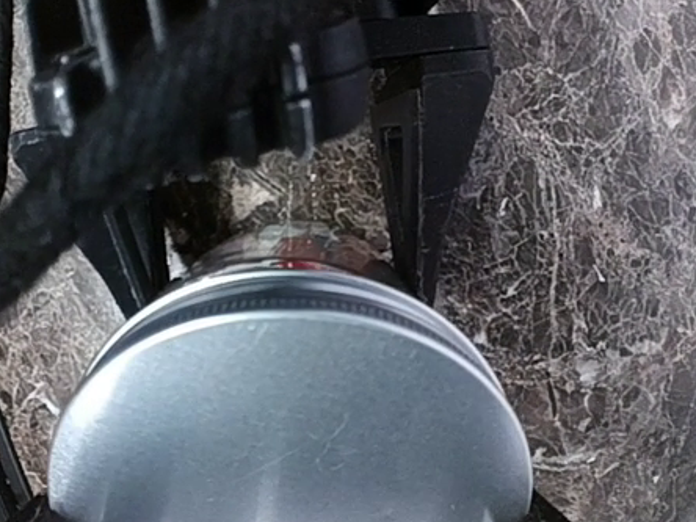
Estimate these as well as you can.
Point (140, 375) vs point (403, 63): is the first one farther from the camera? no
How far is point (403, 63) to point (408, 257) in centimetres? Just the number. 5.4
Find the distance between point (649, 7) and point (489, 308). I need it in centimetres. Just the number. 14.4
